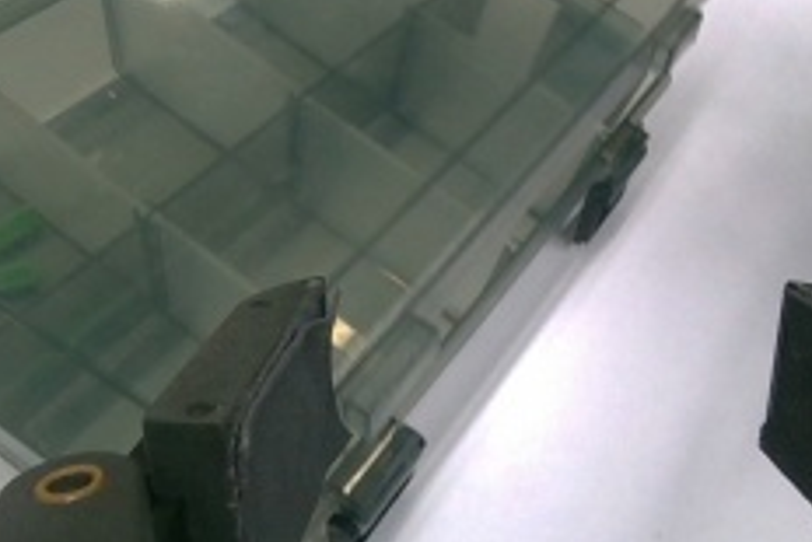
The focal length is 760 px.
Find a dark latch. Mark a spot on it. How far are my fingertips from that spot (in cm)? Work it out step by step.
Where the fingertips would meet: at (543, 339), depth ~ 11.2 cm
Dark latch: at (372, 487), depth ~ 15.0 cm
Ahead = object depth - fingertip depth = 15.0 - 11.2 = 3.8 cm
Right of the fingertips ~ -3.0 cm
Down from the fingertips ~ 3.0 cm
Straight-line distance = sqrt(ahead**2 + right**2 + down**2) = sqrt(3.8**2 + (-3.0)**2 + 3.0**2) = 5.7 cm
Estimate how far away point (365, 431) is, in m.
0.151
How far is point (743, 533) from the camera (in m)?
0.201
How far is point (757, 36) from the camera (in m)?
0.308
